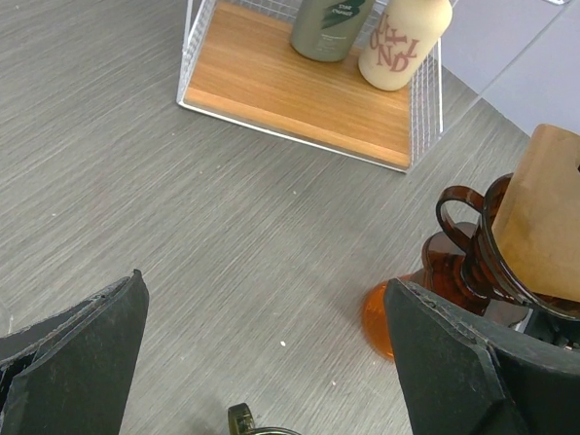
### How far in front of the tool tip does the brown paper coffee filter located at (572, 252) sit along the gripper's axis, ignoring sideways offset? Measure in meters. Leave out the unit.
0.067

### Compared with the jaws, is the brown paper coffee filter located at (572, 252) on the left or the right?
right

